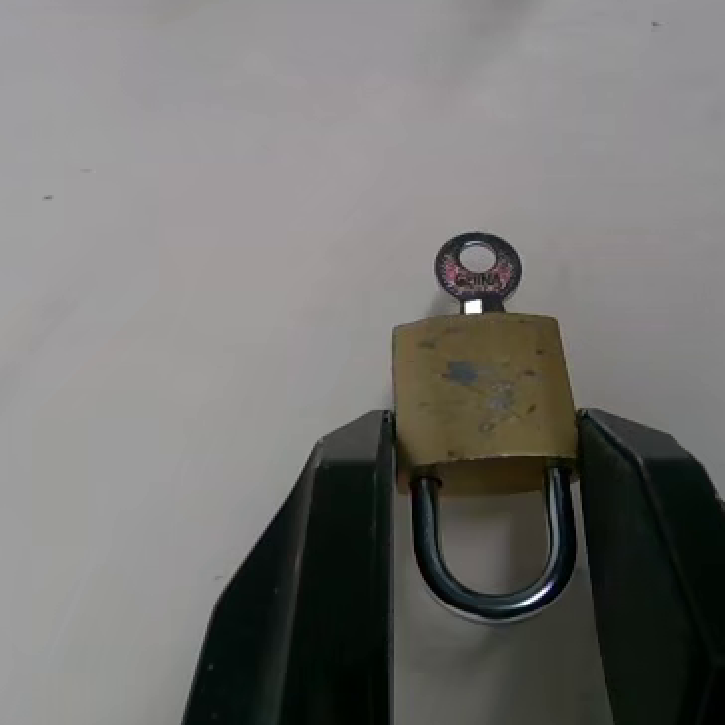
required jaw opening for the brass padlock: 2.1 centimeters.
